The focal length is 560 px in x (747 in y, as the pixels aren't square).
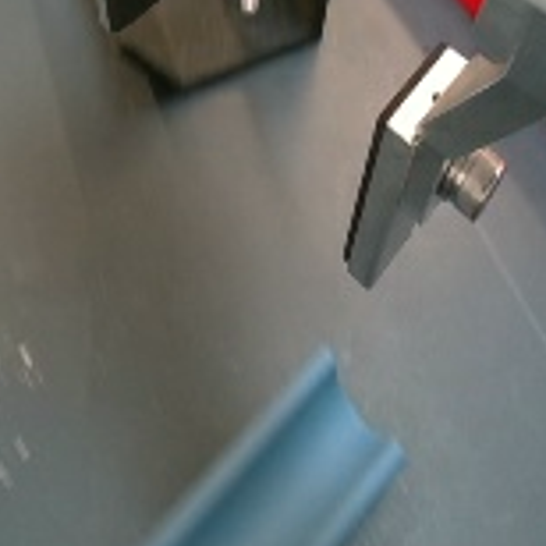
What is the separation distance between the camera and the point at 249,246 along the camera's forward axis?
236mm

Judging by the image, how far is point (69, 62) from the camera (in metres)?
0.262

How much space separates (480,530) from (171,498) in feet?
0.353

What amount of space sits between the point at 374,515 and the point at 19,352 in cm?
13.9

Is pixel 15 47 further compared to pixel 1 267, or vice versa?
pixel 15 47

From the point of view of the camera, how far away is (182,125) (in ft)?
0.837

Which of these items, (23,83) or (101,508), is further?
(23,83)

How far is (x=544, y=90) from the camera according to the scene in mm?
90

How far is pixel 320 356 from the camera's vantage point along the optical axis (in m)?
0.198

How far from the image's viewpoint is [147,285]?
22.4cm

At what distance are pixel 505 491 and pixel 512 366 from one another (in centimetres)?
3.7

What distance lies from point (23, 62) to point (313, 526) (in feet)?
0.688

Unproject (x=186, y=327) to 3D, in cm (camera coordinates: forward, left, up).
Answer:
(22.0, 3.5, -1.6)

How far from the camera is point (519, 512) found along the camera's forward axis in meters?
0.209

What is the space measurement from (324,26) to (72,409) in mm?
189

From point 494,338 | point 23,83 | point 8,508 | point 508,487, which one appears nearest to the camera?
point 8,508

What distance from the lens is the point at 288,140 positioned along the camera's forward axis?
258 millimetres

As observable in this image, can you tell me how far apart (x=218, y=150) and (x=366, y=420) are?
10.9cm

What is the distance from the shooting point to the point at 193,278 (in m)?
0.228

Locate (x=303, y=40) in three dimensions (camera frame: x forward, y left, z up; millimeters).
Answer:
(277, -15, 88)

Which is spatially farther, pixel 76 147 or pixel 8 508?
pixel 76 147

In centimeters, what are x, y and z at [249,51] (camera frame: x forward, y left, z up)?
(26.7, 1.1, 8.2)

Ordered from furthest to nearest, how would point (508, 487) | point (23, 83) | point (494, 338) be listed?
point (23, 83) → point (494, 338) → point (508, 487)
